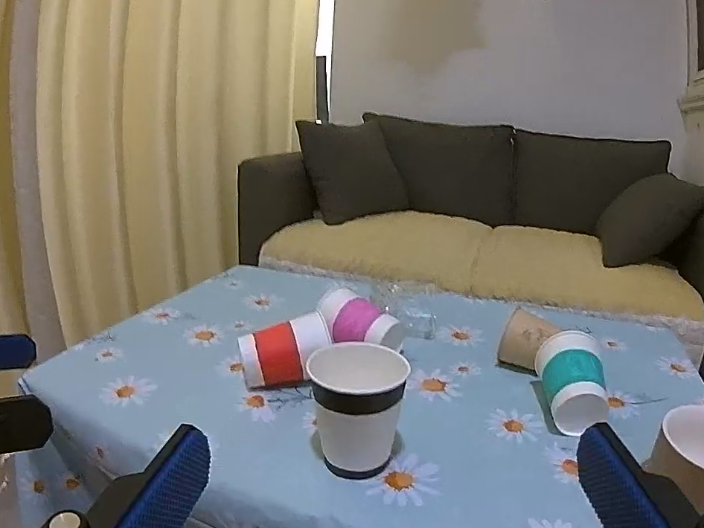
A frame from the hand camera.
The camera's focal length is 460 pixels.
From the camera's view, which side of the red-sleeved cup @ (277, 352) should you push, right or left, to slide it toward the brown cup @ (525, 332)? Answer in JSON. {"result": "left"}
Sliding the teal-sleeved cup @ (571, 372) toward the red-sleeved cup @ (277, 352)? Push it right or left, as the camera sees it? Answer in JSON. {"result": "left"}
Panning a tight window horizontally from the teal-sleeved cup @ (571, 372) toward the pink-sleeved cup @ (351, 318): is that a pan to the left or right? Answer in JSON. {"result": "left"}
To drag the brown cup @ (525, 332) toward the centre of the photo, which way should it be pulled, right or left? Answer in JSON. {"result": "left"}
